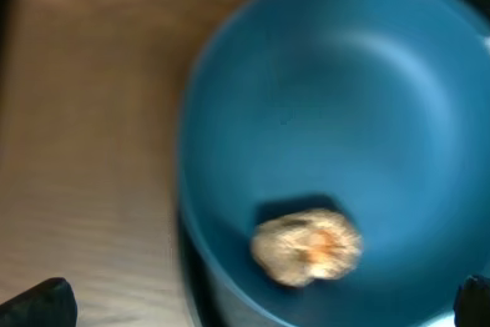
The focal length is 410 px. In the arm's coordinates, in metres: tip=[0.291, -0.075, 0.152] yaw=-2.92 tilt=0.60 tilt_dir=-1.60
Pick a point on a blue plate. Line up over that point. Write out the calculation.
Blue plate: pixel (354, 115)
Spot straight below the gripper: (226, 246)
Gap right in the image ≈ 0.085 m
Gap up in the image ≈ 0.081 m
Image right, in the arm's axes = (cos(yaw), sin(yaw)) = (cos(-2.92), sin(-2.92)) = (-0.976, -0.220)
Image up, in the arm's axes = (-sin(yaw), cos(yaw)) = (0.220, -0.976)
Move = gap right × image right + gap up × image up = 0.085 × (-0.976, -0.220) + 0.081 × (0.220, -0.976) = (-0.065, -0.098) m
New position = tip + move = (0.291, -0.075) + (-0.065, -0.098) = (0.226, -0.173) m
Distance to move = √((-0.065)² + (-0.098)²) = 0.118 m
Lined up before the move (within 0.02 m)? 0.118 ≥ 0.02, so no
